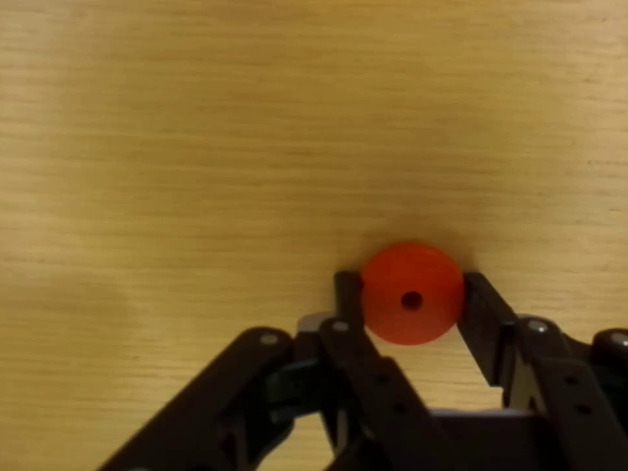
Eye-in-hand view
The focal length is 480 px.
* **the spot at (x=8, y=53) camera distance:** 14.6 cm
* **depth at the spot at (x=335, y=96):** 14.8 cm
* **the spot at (x=166, y=328) camera depth:** 17.8 cm
* **the spot at (x=48, y=98) depth from viewpoint:** 15.0 cm
* **the spot at (x=116, y=69) depth:** 14.6 cm
